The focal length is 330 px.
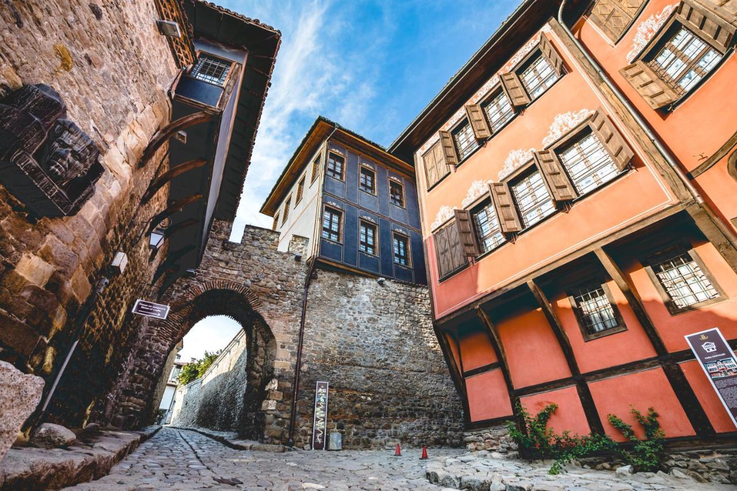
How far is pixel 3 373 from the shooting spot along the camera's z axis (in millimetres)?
1758

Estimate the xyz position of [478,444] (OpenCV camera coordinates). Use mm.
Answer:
(2255, 4063, 6652)

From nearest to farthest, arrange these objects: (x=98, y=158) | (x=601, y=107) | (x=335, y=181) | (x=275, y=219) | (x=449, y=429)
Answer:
(x=98, y=158) → (x=601, y=107) → (x=449, y=429) → (x=335, y=181) → (x=275, y=219)

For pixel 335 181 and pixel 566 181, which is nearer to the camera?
pixel 566 181

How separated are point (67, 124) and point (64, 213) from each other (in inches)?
29.4

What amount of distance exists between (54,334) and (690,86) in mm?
9145

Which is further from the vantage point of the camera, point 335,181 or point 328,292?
point 335,181

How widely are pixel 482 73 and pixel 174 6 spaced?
7.82 meters

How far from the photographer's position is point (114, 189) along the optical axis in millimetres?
3660

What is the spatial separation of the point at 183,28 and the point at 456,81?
737 cm

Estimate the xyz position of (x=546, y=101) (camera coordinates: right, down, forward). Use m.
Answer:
(3.94, -3.19, 7.19)

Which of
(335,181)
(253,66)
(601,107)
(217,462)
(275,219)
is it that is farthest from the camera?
(275,219)

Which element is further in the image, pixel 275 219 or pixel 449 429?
pixel 275 219

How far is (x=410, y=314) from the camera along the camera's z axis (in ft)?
37.5

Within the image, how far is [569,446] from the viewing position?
5.11m

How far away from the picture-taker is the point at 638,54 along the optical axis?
6.12m

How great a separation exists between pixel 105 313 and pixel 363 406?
263 inches

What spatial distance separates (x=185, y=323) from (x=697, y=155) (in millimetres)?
11164

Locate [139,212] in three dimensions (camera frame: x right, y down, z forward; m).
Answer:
(-3.58, -0.52, 5.07)

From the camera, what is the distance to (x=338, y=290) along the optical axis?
35.1 feet

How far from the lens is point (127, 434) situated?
551 cm

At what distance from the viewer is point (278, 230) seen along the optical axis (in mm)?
16500

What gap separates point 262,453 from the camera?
6.67m
